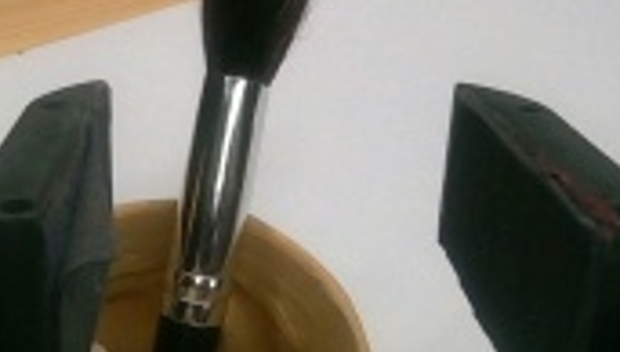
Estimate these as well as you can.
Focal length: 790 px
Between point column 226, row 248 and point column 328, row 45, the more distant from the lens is point column 328, row 45.
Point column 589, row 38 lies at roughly 39.7 cm from the camera.
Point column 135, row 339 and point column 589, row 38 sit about 30.3 cm from each other.
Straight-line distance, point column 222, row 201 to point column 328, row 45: 22.1 cm.
